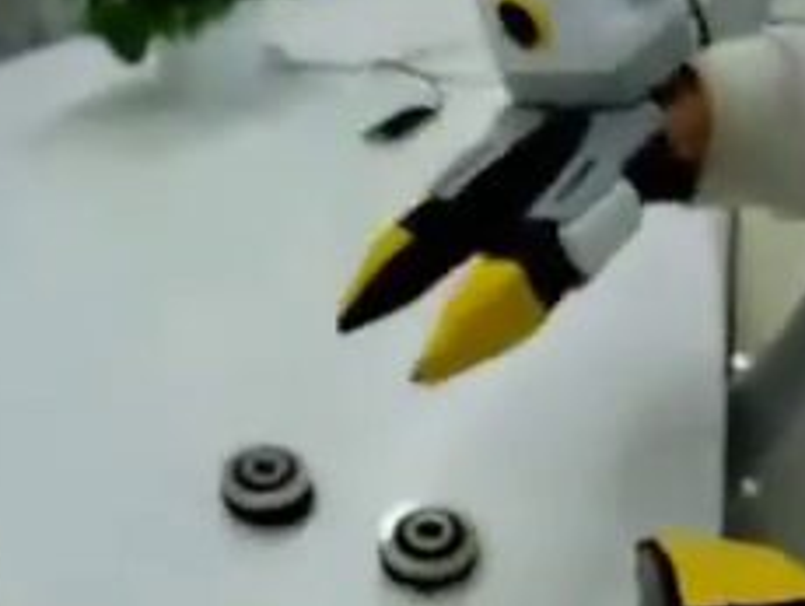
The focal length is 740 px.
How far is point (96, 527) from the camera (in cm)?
32.1
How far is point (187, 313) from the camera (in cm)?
49.0
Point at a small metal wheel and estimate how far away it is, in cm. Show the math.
Position in the image: (267, 488)
Edges: (222, 486), (313, 486)
Size in the image = 313 − 222 = 91 px
True size ≈ 4.1 cm
Distance = focal length × true size ÷ size in the image = 740 × 4.1 ÷ 91 = 33.3 cm
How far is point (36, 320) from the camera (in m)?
0.491
